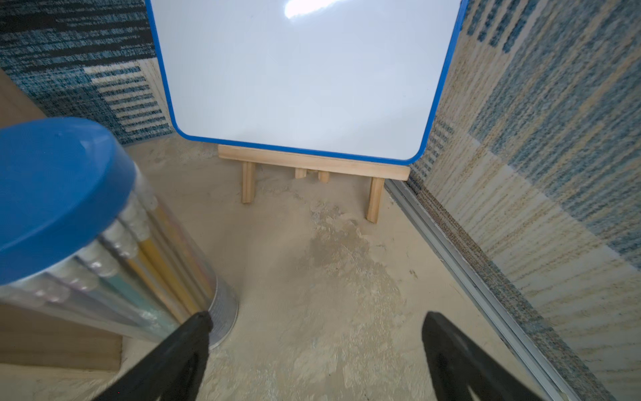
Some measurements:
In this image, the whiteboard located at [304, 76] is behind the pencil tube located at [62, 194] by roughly 15.5 cm.
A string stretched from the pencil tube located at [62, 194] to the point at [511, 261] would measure 38.2 cm.
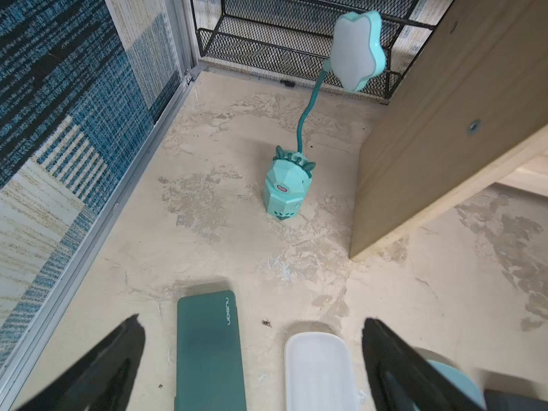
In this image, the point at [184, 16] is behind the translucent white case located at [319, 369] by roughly 15.6 cm.
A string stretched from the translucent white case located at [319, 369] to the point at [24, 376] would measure 33.6 cm.
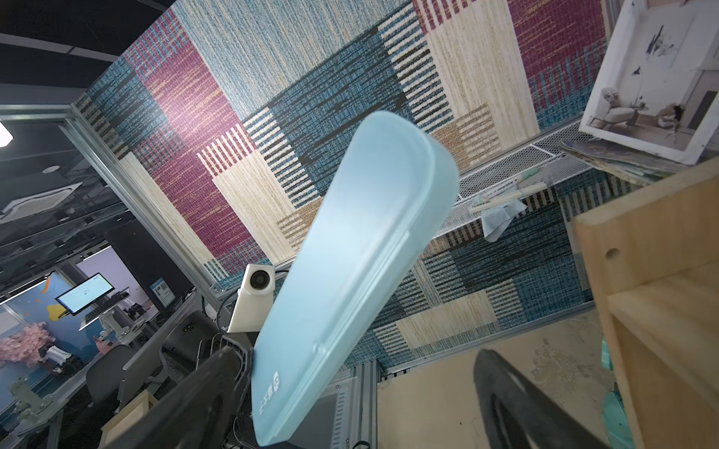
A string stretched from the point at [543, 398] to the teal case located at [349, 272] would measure 8.5 cm.
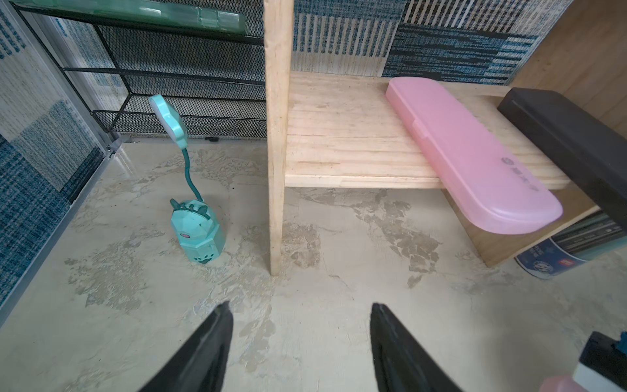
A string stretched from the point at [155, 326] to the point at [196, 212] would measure 15.2 cm.
